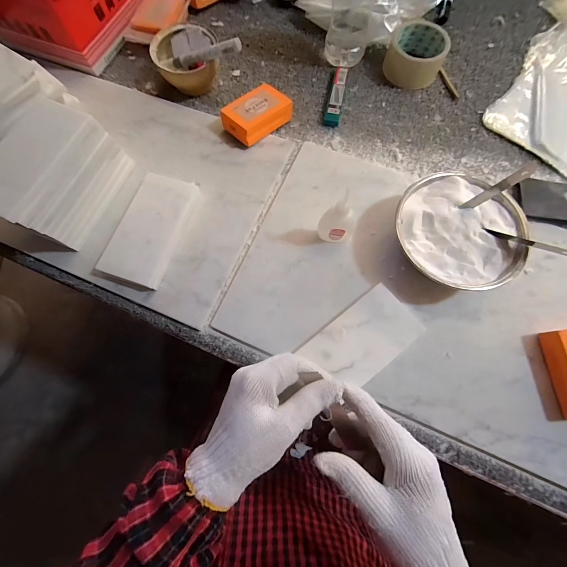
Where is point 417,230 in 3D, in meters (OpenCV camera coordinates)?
(0.156, -0.061, 0.335)

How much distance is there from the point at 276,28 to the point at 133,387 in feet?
4.002

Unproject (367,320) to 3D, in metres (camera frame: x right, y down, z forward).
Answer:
(0.099, 0.044, 0.342)

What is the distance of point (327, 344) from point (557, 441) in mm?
265

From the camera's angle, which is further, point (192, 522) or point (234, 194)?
point (234, 194)

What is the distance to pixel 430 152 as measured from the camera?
437 millimetres

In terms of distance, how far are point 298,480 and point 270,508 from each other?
60mm

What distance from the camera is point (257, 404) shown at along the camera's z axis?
237 millimetres

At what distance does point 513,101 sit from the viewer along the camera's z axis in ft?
1.506

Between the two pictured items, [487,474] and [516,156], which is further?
[516,156]

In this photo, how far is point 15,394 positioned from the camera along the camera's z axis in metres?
1.085

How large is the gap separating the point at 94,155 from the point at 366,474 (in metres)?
0.456

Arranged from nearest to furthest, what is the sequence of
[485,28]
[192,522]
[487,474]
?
[192,522] → [487,474] → [485,28]

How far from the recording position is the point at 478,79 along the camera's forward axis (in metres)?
0.482

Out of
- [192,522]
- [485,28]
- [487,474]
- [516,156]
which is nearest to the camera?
[192,522]

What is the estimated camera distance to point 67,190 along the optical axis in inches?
13.54

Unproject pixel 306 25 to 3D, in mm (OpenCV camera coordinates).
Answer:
(43, -469, 524)

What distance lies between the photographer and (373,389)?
0.321 metres

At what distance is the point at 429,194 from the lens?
35.3 centimetres

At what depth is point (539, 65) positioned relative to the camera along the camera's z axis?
0.476 meters

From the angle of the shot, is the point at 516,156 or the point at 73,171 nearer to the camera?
the point at 73,171

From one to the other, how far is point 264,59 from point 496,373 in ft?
1.938

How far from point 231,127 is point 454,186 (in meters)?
0.312
